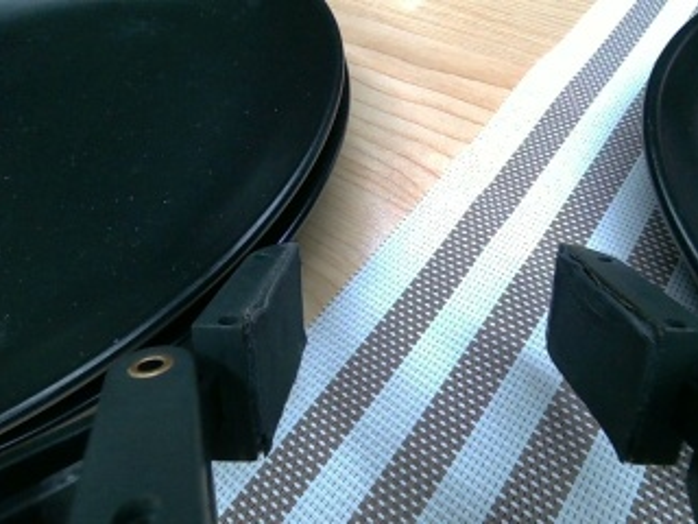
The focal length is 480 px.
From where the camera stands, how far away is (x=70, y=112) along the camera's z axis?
0.165 meters

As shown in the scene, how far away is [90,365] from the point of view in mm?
82

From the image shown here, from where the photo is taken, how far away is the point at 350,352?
0.121 metres

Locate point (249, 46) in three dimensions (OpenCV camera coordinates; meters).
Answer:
(-0.033, -0.073, 0.164)

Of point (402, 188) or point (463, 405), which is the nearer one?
point (463, 405)

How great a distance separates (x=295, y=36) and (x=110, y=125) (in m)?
0.066

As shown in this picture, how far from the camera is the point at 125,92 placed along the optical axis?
0.167m

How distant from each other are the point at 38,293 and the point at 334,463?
0.074 m

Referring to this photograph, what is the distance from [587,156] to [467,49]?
7.3cm

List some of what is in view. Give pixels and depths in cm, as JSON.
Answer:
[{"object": "striped mat", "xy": [450, 328], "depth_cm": 12.0}]

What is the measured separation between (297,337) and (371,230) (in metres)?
0.057

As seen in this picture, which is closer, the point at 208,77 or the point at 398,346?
the point at 398,346

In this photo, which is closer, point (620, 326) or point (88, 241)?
point (620, 326)

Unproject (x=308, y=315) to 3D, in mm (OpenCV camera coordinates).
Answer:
(-11, 14, 129)

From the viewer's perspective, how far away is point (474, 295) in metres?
0.125

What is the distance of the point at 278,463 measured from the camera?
0.108 metres

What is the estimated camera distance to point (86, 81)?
0.174 m

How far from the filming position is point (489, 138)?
0.158m
